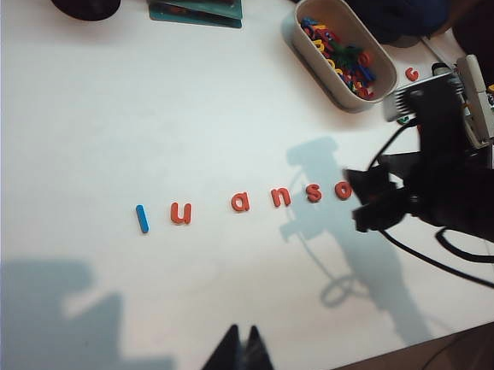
The letter at <186, 217> appears at a camera distance of 44.8 cm.
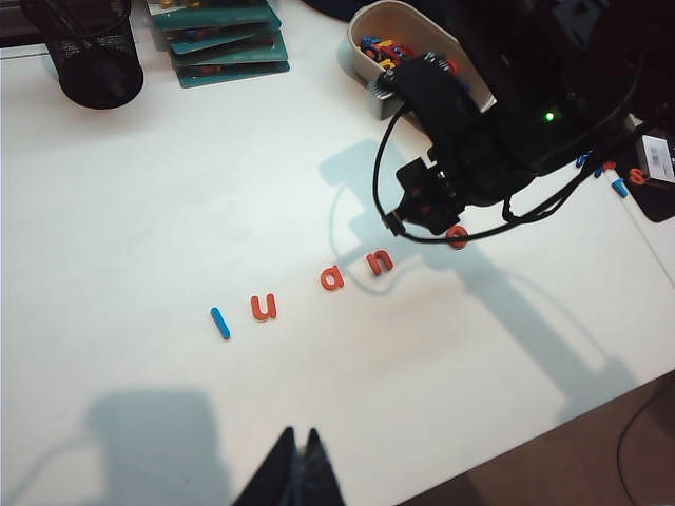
The hooked orange-red letter at <270, 313> appears at a camera distance of 45.5 cm.
